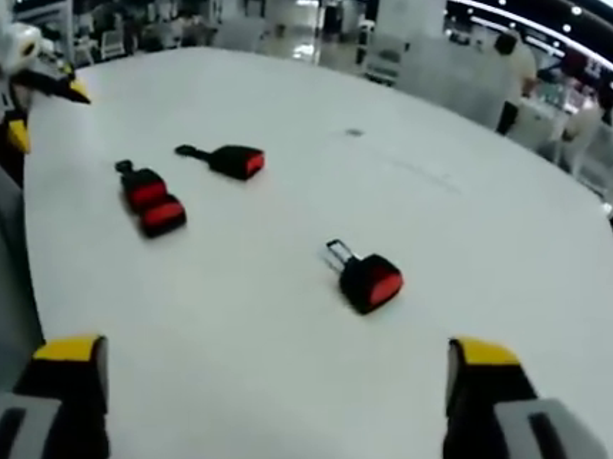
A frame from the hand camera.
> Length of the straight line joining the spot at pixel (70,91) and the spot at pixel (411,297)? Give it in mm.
476
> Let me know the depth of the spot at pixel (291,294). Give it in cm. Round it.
27
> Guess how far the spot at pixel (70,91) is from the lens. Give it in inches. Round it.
11
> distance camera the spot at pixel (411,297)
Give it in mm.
285
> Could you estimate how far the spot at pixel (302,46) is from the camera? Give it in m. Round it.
5.09
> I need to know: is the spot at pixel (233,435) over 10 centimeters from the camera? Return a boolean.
True
